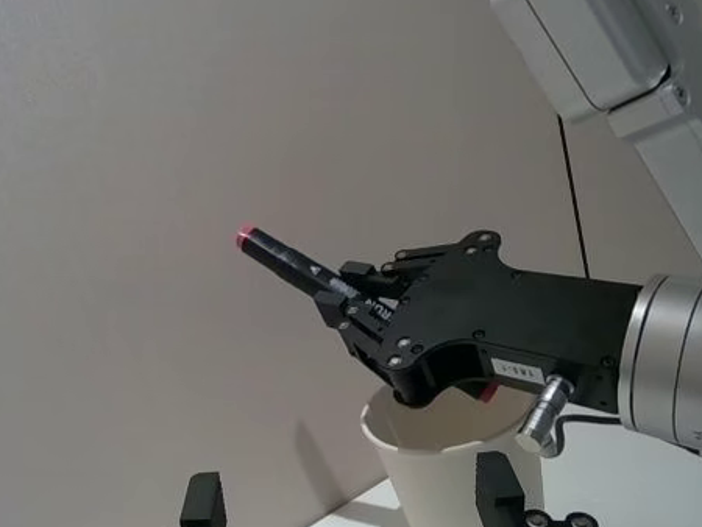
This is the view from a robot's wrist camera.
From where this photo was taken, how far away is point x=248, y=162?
I'd say 365 millimeters.
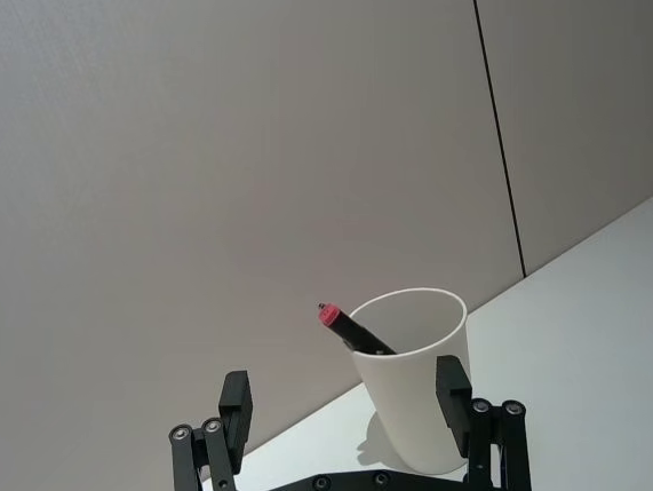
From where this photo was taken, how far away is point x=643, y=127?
I'd say 592 millimeters.
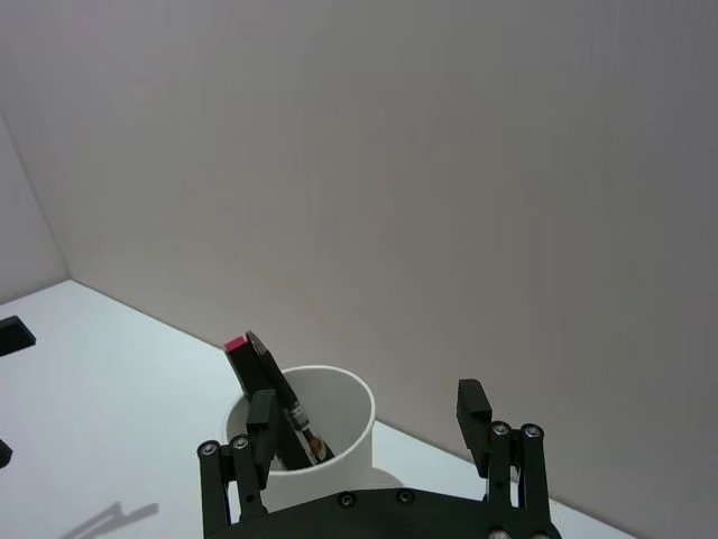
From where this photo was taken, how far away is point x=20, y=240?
I'd say 709 millimeters.
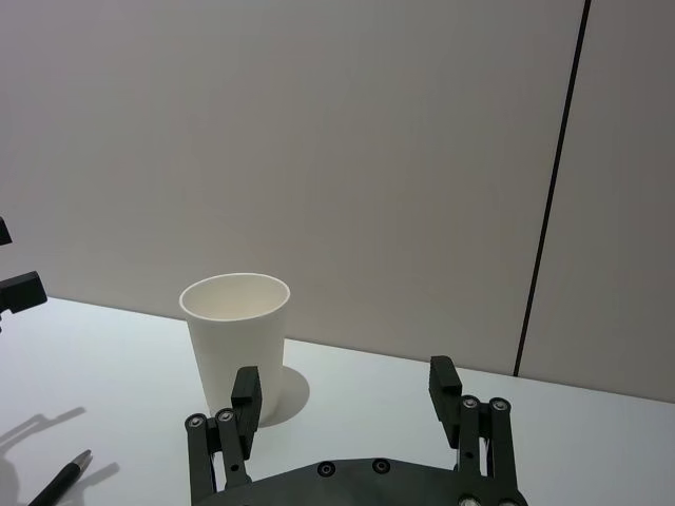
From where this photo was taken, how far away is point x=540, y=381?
I'd say 403 millimeters.
